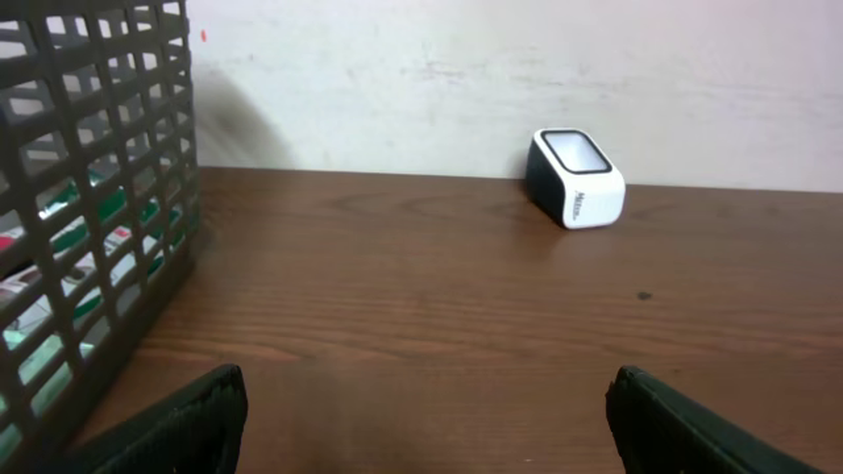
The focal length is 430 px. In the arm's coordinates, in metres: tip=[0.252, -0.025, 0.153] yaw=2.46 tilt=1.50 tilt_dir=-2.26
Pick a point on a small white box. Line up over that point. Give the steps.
Small white box: pixel (574, 179)
Going straight down, the gripper lands: below the picture
Gap right in the picture ≈ 0.179 m
Gap up in the picture ≈ 0.383 m
Picture right, in the arm's axes = (cos(yaw), sin(yaw)) = (cos(2.46), sin(2.46)) = (-0.777, 0.630)
Picture up, in the arm's axes = (-sin(yaw), cos(yaw)) = (-0.630, -0.777)
Move = gap right · picture right + gap up · picture up = 0.179 · (-0.777, 0.630) + 0.383 · (-0.630, -0.777) = (-0.380, -0.185) m
Target = tip + move = (0.252, -0.025) + (-0.380, -0.185) = (-0.128, -0.210) m
Length of the move = √((-0.380)² + (-0.185)²) = 0.423 m
Already lined up (within 0.02 m)? 0.423 ≥ 0.02, so no
